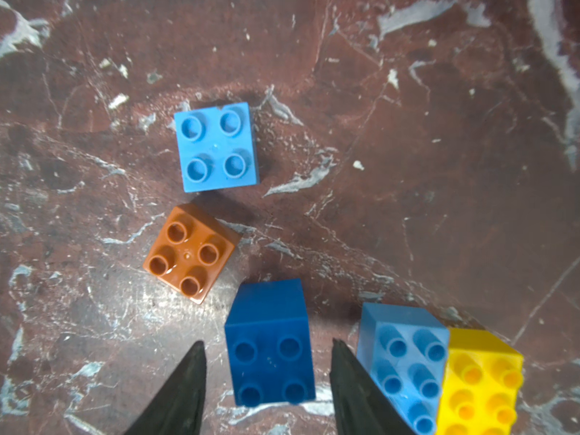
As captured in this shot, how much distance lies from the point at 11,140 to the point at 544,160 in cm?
26.6

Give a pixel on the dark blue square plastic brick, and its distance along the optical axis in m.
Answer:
(266,313), 0.097 m

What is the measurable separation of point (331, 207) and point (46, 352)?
17.8 cm

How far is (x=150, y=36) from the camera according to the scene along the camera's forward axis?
0.11 meters

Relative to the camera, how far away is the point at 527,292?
0.442ft

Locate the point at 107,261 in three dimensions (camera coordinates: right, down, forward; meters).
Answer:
(-0.099, 0.022, 0.124)

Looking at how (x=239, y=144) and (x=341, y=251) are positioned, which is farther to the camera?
(x=341, y=251)

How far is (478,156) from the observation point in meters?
0.13

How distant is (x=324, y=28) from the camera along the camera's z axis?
0.378 feet

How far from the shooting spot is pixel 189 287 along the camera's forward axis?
0.348 ft

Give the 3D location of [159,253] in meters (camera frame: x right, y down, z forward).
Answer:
(-0.058, 0.015, 0.103)

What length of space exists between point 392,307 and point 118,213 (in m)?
0.15

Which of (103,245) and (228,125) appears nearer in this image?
(228,125)

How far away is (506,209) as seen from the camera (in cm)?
12.9

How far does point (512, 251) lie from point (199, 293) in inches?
6.04

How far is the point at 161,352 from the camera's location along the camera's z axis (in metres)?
0.13

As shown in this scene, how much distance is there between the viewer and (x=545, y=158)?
127 millimetres
